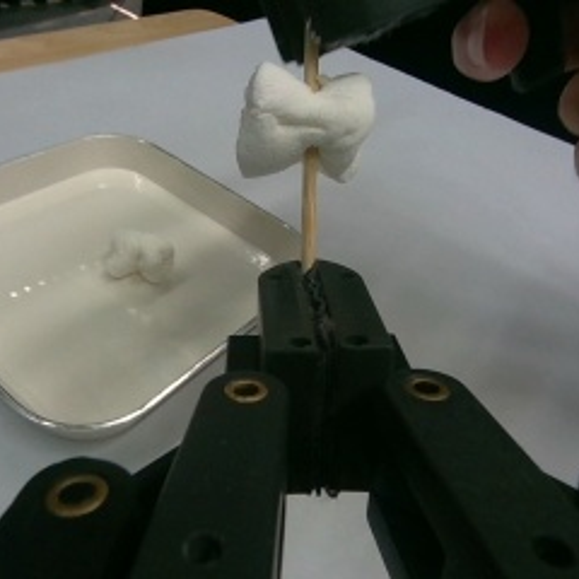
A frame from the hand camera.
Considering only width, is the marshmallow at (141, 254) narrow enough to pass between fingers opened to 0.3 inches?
No.
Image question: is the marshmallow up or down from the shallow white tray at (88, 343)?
up
